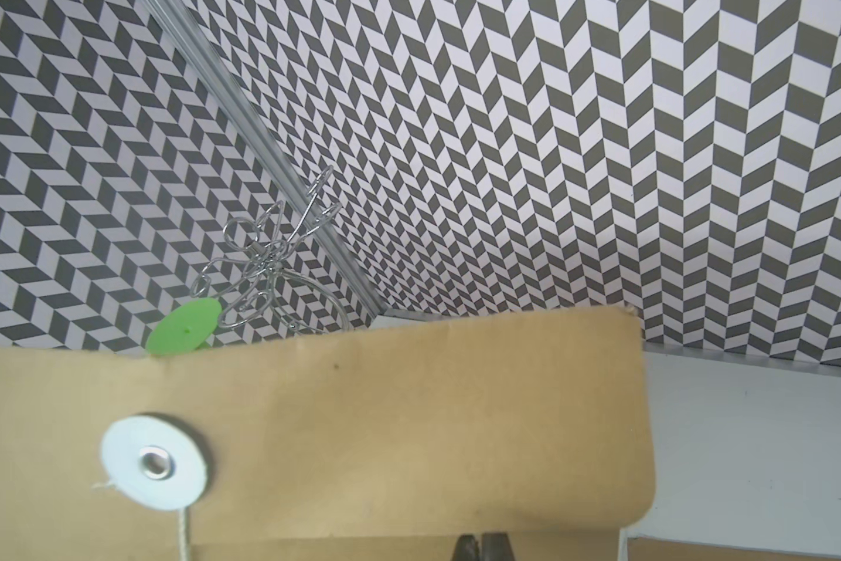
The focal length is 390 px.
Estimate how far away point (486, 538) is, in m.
0.087
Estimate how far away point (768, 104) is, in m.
0.316
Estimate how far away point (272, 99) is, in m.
0.613
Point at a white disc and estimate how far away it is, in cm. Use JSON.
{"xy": [152, 457], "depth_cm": 9.2}
